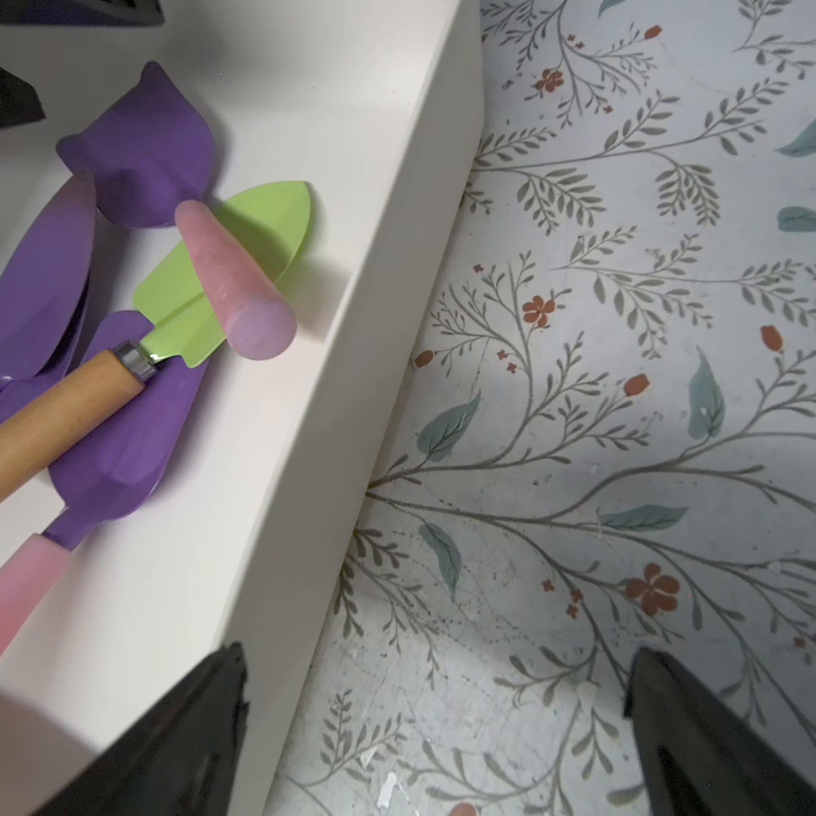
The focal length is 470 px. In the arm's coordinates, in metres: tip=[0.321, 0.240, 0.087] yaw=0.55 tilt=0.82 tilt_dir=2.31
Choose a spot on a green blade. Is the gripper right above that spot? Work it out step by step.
Green blade: at (265, 216)
Spot straight below the gripper: (487, 639)
Gap right in the picture ~ -0.100 m
Gap up in the picture ~ 0.170 m
Picture right, in the arm's axes = (cos(yaw), sin(yaw)) = (cos(0.55), sin(0.55)) = (0.853, 0.523)
Picture up, in the arm's axes = (-sin(yaw), cos(yaw)) = (-0.523, 0.853)
Move = gap right * picture right + gap up * picture up = -0.100 * (0.853, 0.523) + 0.170 * (-0.523, 0.853) = (-0.174, 0.093) m
Goal = tip + move = (0.321, 0.240) + (-0.174, 0.093) = (0.147, 0.333) m
Distance to move = sqrt((-0.174)**2 + 0.093**2) = 0.197 m
Lined up (within 0.02 m)? 0.197 >= 0.02, so no
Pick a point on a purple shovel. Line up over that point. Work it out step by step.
Purple shovel: at (108, 474)
Spot straight below the gripper: (487, 639)
Gap right in the picture ~ -0.159 m
Gap up in the picture ~ 0.056 m
Picture right, in the arm's axes = (cos(yaw), sin(yaw)) = (cos(0.55), sin(0.55)) = (0.853, 0.523)
Picture up, in the arm's axes = (-sin(yaw), cos(yaw)) = (-0.523, 0.853)
Move = gap right * picture right + gap up * picture up = -0.159 * (0.853, 0.523) + 0.056 * (-0.523, 0.853) = (-0.165, -0.035) m
Goal = tip + move = (0.321, 0.240) + (-0.165, -0.035) = (0.156, 0.205) m
Distance to move = sqrt((-0.165)**2 + (-0.035)**2) = 0.169 m
Already lined up (within 0.02 m)? 0.169 >= 0.02, so no
